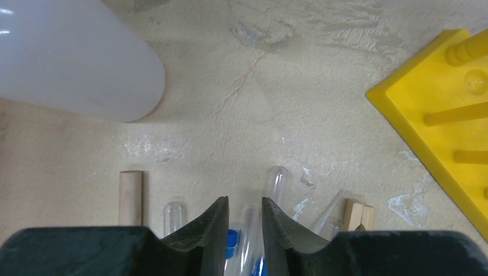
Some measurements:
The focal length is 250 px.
Input: Starting from the centre of the picture, which direction leads away from the wooden peg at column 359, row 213, right or left?
A: left
B: right
Output: A: left
Input: To drag the wooden peg toward the centre of the photo, which way should it be pulled, right or left?
A: left
B: right
Output: A: left
